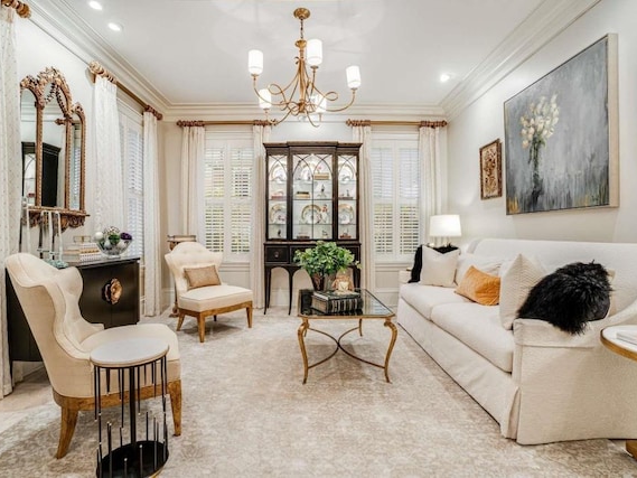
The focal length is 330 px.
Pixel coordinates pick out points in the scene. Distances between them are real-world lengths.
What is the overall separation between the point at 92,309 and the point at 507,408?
293 cm

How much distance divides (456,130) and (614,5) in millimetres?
2481

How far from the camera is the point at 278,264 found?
15.2ft

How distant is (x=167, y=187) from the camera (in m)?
4.98

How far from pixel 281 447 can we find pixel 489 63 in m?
4.11

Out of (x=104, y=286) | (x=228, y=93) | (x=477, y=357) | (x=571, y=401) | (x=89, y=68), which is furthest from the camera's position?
(x=228, y=93)

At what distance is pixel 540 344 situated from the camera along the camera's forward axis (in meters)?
1.76

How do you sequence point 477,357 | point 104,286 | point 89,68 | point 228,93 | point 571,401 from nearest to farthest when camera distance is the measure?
point 571,401 < point 477,357 < point 104,286 < point 89,68 < point 228,93

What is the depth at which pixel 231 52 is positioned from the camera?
11.2 ft

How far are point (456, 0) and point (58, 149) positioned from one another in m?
3.57

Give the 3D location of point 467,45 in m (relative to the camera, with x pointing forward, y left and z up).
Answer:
(3.38, -1.51, 1.97)

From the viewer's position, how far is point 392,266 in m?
5.08

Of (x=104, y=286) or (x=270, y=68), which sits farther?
(x=270, y=68)

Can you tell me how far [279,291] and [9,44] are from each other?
380 centimetres

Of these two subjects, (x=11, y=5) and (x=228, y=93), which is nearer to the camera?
(x=11, y=5)

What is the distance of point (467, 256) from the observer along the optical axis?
3.69 m

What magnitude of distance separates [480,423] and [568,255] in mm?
1399

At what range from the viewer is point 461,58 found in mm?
3645

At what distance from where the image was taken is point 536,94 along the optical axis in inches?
119

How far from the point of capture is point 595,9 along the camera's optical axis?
245 cm

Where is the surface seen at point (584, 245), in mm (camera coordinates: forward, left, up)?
(2362, -1882, -47)

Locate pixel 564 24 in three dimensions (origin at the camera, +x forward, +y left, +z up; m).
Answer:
(2.70, -1.99, 1.74)

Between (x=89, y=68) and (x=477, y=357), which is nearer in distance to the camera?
(x=477, y=357)
